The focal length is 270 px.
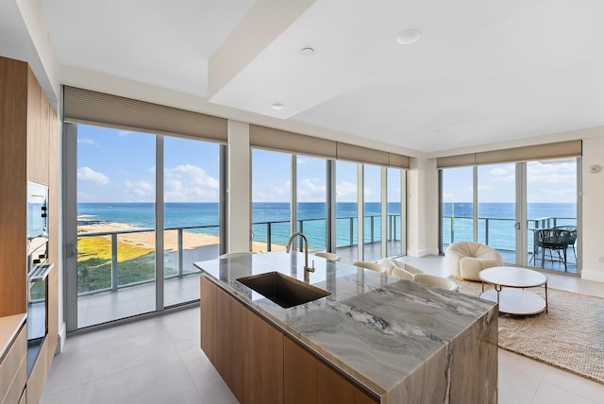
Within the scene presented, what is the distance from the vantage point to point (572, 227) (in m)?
5.13

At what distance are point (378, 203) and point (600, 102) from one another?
3723mm

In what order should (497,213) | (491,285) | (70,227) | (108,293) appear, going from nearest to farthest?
(70,227) → (108,293) → (491,285) → (497,213)

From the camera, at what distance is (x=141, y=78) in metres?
2.87

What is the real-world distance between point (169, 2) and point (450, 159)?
255 inches

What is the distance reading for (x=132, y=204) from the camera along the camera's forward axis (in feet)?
11.1

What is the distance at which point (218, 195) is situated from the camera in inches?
147

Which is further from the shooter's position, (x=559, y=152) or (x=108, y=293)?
(x=559, y=152)

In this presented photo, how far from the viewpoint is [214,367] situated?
2.21m

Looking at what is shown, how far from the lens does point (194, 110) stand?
11.0ft

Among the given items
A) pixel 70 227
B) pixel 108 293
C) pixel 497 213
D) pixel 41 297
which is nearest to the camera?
pixel 41 297

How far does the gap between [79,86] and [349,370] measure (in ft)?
11.0

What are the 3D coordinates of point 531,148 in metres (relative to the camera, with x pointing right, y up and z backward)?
(4.46, 1.03, -5.25)

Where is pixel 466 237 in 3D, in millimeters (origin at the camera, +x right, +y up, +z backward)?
(3955, -850, -6496)

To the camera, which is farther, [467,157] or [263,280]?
[467,157]

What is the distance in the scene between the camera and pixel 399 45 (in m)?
1.75

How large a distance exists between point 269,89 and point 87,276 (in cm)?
314

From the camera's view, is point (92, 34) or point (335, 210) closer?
point (92, 34)

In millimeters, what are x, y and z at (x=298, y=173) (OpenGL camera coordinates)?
(-56, 485, -4562)

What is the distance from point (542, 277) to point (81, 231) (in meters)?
5.54

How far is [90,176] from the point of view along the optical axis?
310 cm

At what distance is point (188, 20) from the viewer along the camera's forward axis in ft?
6.37

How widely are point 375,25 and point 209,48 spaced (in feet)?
4.80
